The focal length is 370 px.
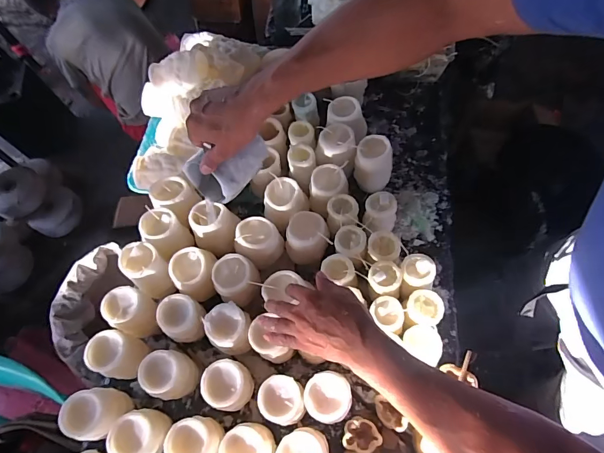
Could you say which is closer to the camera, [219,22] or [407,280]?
[407,280]

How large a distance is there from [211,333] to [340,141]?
1.294ft

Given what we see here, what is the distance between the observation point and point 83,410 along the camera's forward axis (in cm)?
48.8

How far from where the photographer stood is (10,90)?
4.740ft

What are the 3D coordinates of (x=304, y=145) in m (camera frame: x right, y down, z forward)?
(0.004, -0.151, 0.679)

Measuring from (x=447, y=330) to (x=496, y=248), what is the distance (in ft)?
1.86

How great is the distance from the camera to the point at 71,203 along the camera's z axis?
1524 mm

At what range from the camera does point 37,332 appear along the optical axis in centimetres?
133.9

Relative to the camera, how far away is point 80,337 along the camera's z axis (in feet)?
2.78

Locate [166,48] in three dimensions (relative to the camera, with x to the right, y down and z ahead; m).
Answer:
(-0.511, -0.668, 1.376)

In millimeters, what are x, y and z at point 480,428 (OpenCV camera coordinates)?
(158, 179, 325)

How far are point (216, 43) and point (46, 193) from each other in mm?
1130

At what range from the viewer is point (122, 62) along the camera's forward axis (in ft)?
4.16

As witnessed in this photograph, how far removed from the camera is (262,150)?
58.2 centimetres

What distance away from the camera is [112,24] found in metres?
1.21

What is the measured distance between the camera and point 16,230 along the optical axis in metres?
1.42

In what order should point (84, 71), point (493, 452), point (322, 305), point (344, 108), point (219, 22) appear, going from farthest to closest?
point (219, 22) → point (84, 71) → point (344, 108) → point (322, 305) → point (493, 452)

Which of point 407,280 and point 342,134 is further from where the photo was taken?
point 342,134

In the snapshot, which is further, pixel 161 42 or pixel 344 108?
pixel 161 42

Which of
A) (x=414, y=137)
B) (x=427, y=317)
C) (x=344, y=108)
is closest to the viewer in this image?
(x=427, y=317)

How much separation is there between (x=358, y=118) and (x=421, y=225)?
0.765ft

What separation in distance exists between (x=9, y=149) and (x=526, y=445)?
2.13 m

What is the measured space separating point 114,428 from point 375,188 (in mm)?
559
